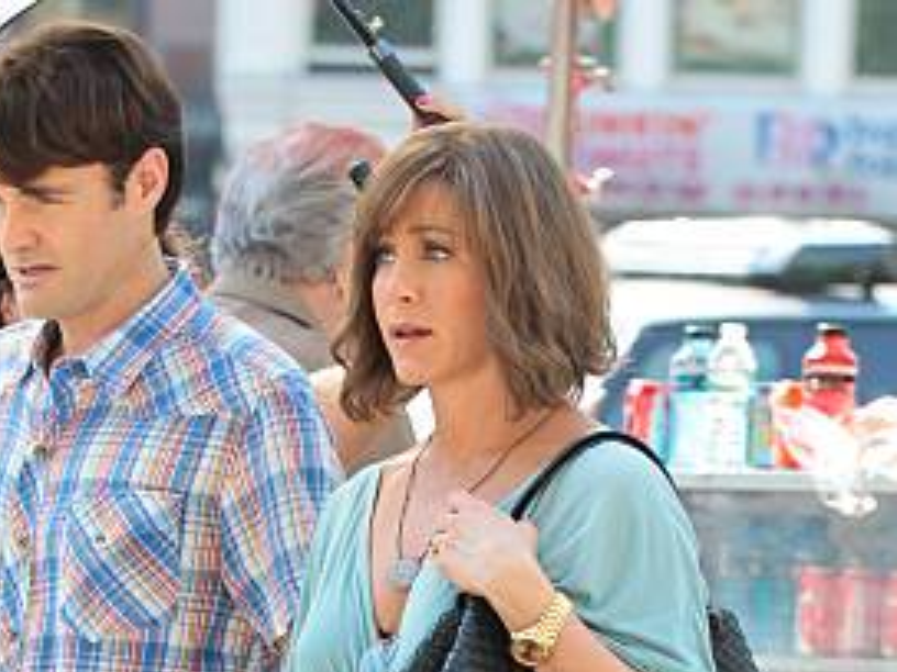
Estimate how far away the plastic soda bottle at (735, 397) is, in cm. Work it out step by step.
Edges: (732, 321), (732, 473)
True span ≈ 25.9 cm
Span in the image = 473 - 321 = 152 px
Focal length ≈ 8230 px
Depth = focal length × true span / span in the image = 8230 × 25.9 / 152 = 1402.3 cm
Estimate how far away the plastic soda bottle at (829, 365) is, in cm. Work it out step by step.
Edges: (832, 324), (827, 415)
True span ≈ 15.5 cm
Span in the image = √((832 - 827)² + (415 - 324)²) = 91 px
Depth = focal length × true span / span in the image = 8230 × 15.5 / 91 = 1401.8 cm
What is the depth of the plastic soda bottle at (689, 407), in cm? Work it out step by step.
Edges: (695, 324), (684, 473)
True span ≈ 25.8 cm
Span in the image = √((695 - 684)² + (473 - 324)²) = 149 px
Depth = focal length × true span / span in the image = 8230 × 25.8 / 149 = 1425.1 cm
